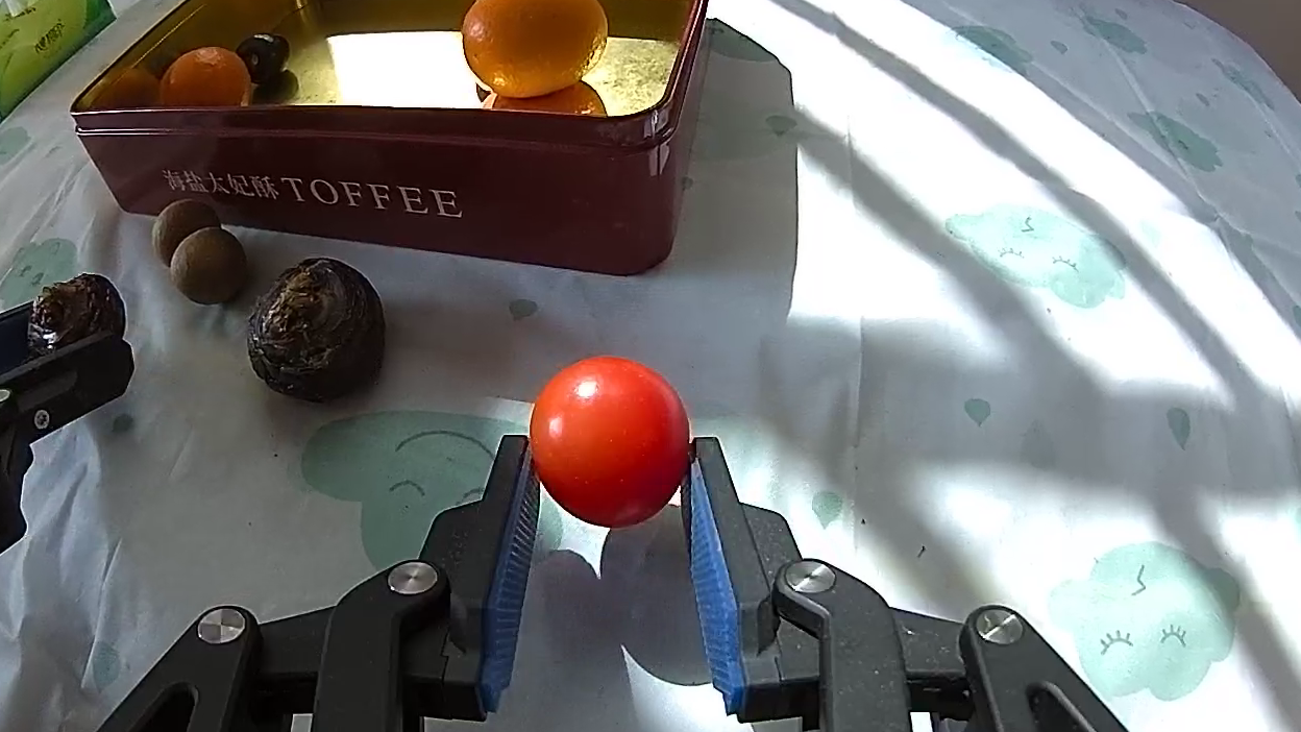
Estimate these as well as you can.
Turning the picture a quarter turn clockwise, is the orange at x=534, y=33 then below or above the small dark fruit at x=319, y=324?
A: above
B: below
Answer:
B
If someone said the orange at x=534, y=33 is to the right of the small dark fruit at x=319, y=324 in this photo, would they be right?
A: no
B: yes
Answer:
B
